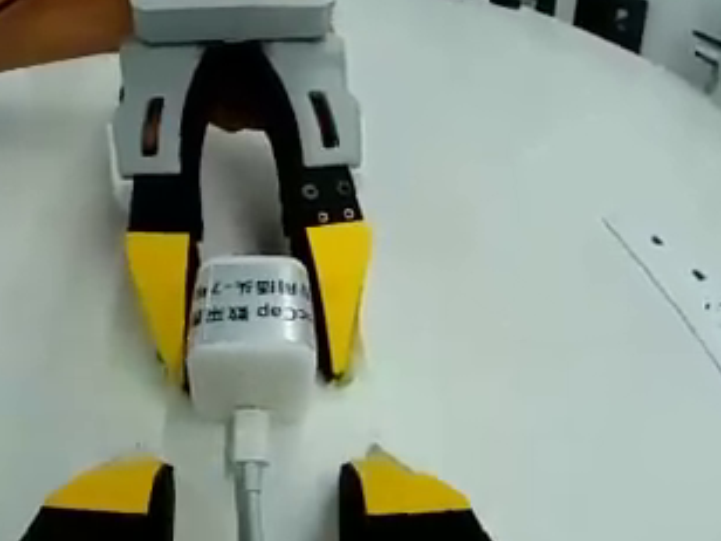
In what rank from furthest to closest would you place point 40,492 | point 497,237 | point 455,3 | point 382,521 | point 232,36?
point 455,3
point 497,237
point 232,36
point 40,492
point 382,521

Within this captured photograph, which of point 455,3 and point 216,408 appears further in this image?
point 455,3

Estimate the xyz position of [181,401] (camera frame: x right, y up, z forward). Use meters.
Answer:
(-0.056, -0.044, 0.149)

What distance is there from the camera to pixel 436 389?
0.553ft

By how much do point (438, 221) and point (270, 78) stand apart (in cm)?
11.8

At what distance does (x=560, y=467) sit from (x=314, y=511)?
0.268ft

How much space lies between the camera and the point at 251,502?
0.393ft

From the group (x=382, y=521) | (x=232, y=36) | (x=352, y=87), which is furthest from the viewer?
(x=352, y=87)

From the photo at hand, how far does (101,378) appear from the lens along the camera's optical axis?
0.15 m

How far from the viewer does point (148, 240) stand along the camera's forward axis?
5.83 inches

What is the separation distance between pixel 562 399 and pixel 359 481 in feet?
0.33

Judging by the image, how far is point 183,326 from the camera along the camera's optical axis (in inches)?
5.61

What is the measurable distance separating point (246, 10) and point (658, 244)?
0.27 metres

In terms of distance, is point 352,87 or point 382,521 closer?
point 382,521

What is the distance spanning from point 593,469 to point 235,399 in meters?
0.12

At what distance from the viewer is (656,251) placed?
0.26 meters

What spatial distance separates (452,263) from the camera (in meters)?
0.23

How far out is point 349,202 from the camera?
17.0 centimetres

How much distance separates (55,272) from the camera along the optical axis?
0.603 ft

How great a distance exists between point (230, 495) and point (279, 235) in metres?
0.13

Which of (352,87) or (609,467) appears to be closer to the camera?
(609,467)

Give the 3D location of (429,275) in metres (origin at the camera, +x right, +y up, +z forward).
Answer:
(0.031, -0.002, 0.219)

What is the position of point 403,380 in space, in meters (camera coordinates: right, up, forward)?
(0.016, -0.038, 0.170)
